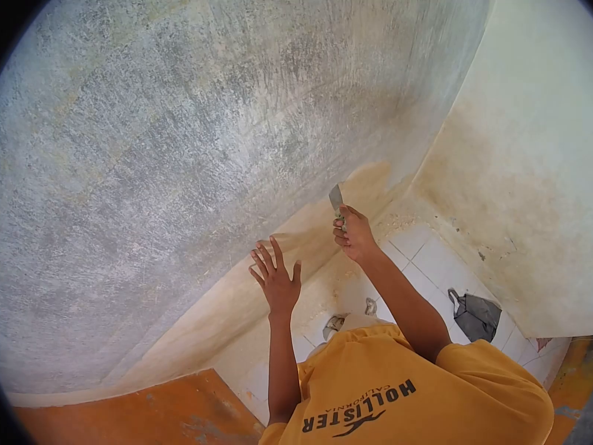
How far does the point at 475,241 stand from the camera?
122.1 cm

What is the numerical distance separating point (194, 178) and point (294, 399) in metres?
0.47

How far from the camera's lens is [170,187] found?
241 millimetres

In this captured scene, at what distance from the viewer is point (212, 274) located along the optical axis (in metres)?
0.47

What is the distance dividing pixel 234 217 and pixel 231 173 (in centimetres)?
10.4

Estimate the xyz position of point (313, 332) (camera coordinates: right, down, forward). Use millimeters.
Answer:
(108, 753, 1441)

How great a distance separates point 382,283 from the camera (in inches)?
16.25

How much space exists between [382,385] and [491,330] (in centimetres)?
175.2

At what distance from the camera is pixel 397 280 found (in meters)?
0.40

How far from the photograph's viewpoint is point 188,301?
48.3cm

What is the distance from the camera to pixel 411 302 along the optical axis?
15.13 inches

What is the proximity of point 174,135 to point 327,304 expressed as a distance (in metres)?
1.48

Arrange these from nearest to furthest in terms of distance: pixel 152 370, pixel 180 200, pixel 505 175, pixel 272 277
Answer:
pixel 180 200 → pixel 272 277 → pixel 152 370 → pixel 505 175

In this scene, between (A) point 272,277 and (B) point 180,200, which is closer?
(B) point 180,200

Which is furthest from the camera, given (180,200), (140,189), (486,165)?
(486,165)

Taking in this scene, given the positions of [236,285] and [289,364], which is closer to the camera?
[289,364]

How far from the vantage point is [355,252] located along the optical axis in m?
0.44

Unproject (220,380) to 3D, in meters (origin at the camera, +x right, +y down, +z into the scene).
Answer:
(-0.579, 1.121, 1.287)

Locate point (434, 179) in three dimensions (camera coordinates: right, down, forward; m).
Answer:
(0.877, -0.286, 1.253)

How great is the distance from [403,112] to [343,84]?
1.029 ft

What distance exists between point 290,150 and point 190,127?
176 millimetres

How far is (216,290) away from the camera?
21.99 inches

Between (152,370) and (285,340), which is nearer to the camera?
(285,340)
